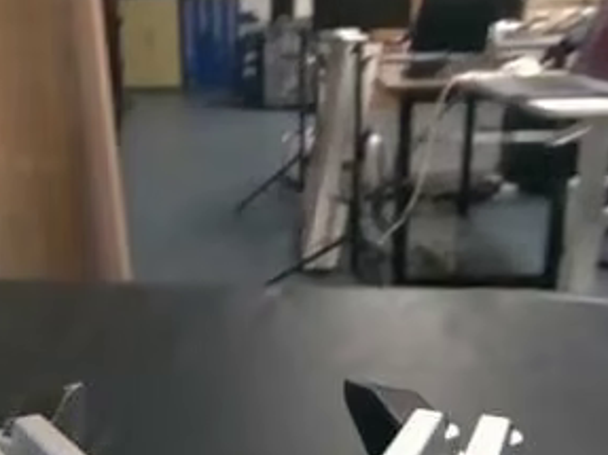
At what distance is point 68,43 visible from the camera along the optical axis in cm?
189.0

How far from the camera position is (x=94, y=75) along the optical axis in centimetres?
152.3

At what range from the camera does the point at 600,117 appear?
1502 mm

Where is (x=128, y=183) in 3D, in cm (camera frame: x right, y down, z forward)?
(-105.8, -26.7, 406.8)

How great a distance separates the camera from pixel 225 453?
411 millimetres

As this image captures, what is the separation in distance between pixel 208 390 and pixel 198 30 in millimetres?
6368

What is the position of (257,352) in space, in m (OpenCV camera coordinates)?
(-0.037, 0.094, 0.526)

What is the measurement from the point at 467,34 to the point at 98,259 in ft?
6.12

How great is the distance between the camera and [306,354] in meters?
0.53

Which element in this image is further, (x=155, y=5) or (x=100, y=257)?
(x=155, y=5)

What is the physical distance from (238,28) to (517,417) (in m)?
6.36

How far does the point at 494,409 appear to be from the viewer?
46.5 centimetres

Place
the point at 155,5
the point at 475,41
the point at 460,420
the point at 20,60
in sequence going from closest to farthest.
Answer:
the point at 460,420 → the point at 20,60 → the point at 475,41 → the point at 155,5

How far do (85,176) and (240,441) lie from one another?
175.2 centimetres

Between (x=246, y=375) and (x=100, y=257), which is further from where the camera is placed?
(x=100, y=257)

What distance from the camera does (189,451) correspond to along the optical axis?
0.41m

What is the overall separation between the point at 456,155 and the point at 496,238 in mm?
915

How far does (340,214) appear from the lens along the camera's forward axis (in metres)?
2.65

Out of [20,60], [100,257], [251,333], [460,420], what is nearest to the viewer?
[460,420]

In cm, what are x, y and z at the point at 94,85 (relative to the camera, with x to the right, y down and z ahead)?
(-48.2, -32.6, 154.4)

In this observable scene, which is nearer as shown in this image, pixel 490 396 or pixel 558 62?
pixel 490 396

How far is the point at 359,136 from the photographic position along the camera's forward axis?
2314 mm

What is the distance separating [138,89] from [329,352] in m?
6.46
